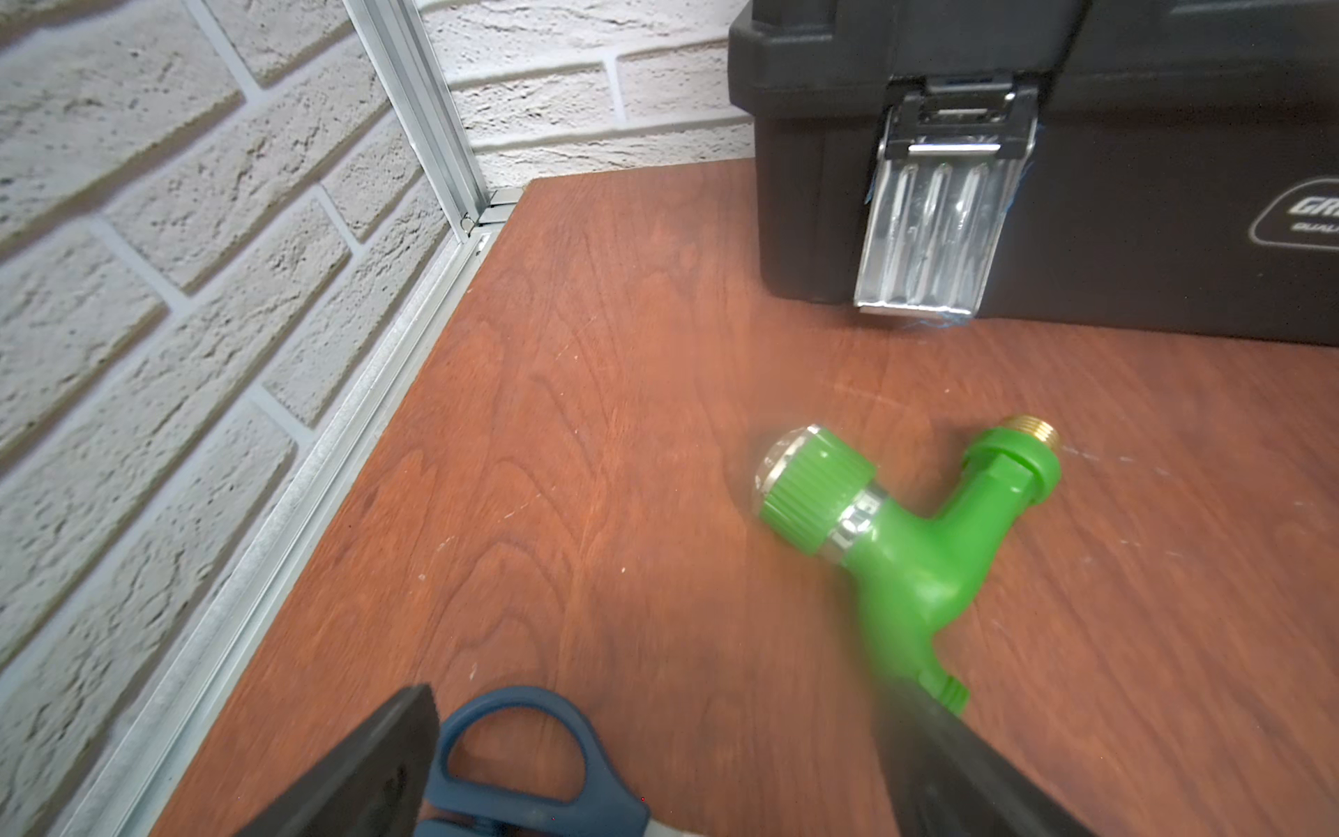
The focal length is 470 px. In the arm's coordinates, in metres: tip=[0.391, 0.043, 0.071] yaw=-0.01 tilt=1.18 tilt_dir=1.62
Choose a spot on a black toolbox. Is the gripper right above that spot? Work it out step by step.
Black toolbox: pixel (1118, 137)
Spot straight below the gripper: (691, 750)
Offset right in the picture ≈ 0.156 m
Offset up in the picture ≈ 0.142 m
Picture right, in the arm's axes = (cos(yaw), sin(yaw)) = (cos(-0.01), sin(-0.01)) = (1.000, -0.010)
Picture up, in the arm's axes = (-sin(yaw), cos(yaw)) = (0.010, 1.000)
Move = offset right × picture right + offset up × picture up = 0.156 × (1.000, -0.010) + 0.142 × (0.010, 1.000) = (0.157, 0.140) m
New position = tip + move = (0.391, 0.043) + (0.157, 0.140) = (0.548, 0.183) m
Length of the move = √(0.157² + 0.140²) = 0.210 m
Lined up (within 0.02 m)? 0.210 ≥ 0.02, so no
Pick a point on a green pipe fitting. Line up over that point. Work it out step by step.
Green pipe fitting: pixel (918, 562)
Spot straight below the gripper: (691, 750)
Offset right in the picture ≈ 0.073 m
Offset up in the picture ≈ 0.039 m
Picture right, in the arm's axes = (cos(yaw), sin(yaw)) = (cos(-0.01), sin(-0.01)) = (1.000, -0.010)
Picture up, in the arm's axes = (-sin(yaw), cos(yaw)) = (0.010, 1.000)
Move = offset right × picture right + offset up × picture up = 0.073 × (1.000, -0.010) + 0.039 × (0.010, 1.000) = (0.073, 0.038) m
New position = tip + move = (0.391, 0.043) + (0.073, 0.038) = (0.464, 0.081) m
Length of the move = √(0.073² + 0.038²) = 0.082 m
Lined up already (within 0.02 m)? 0.082 ≥ 0.02, so no
